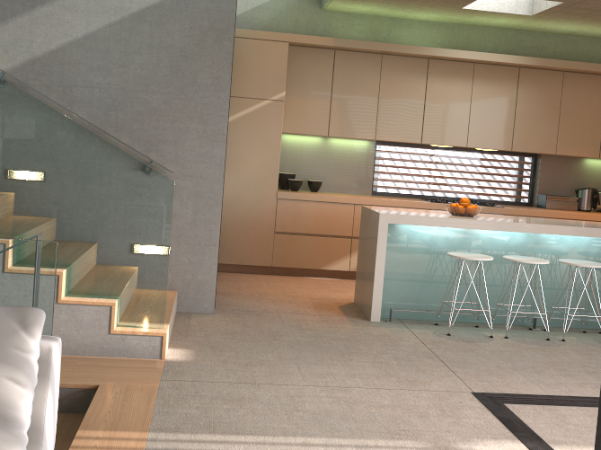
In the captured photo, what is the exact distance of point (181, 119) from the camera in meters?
6.24

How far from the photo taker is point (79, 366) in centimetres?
471

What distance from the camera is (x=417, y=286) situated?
676 cm

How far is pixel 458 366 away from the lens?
538 centimetres

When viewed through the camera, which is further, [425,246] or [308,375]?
[425,246]

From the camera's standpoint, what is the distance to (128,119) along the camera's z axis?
6.20 metres

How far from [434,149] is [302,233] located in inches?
80.0

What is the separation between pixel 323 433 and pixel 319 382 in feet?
2.78

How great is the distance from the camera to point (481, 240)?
6774mm

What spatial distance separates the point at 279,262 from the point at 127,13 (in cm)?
335

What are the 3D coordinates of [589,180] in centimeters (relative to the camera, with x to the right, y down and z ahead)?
(346, -53, 943)

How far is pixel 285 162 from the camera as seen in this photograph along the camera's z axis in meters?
9.02

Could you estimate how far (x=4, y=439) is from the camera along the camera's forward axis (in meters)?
2.16

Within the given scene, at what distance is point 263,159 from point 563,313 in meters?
3.39

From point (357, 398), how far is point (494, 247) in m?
2.76

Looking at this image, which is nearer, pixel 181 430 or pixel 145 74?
pixel 181 430

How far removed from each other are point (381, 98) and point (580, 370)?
4.11 meters

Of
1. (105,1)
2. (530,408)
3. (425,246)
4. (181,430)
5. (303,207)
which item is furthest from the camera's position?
(303,207)

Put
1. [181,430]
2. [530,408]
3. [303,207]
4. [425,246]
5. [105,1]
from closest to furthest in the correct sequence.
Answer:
[181,430]
[530,408]
[105,1]
[425,246]
[303,207]

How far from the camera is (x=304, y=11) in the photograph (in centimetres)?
887

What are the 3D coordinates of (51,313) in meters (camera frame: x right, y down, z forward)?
(-0.89, 0.32, 2.88)

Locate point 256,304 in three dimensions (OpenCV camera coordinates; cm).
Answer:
(-38, 69, 690)

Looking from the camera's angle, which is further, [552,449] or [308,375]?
[308,375]
